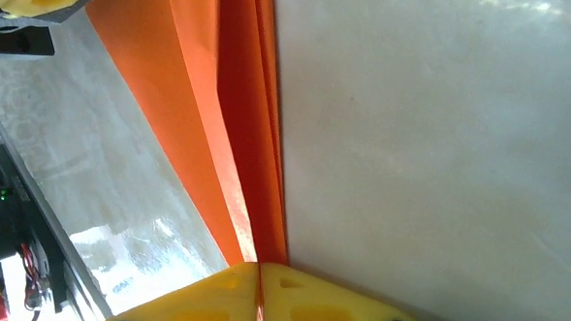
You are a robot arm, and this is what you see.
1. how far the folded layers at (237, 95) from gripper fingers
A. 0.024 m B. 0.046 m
B
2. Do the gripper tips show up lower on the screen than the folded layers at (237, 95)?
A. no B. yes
B
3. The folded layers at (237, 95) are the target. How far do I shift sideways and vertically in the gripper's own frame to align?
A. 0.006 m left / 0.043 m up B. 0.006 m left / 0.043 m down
A
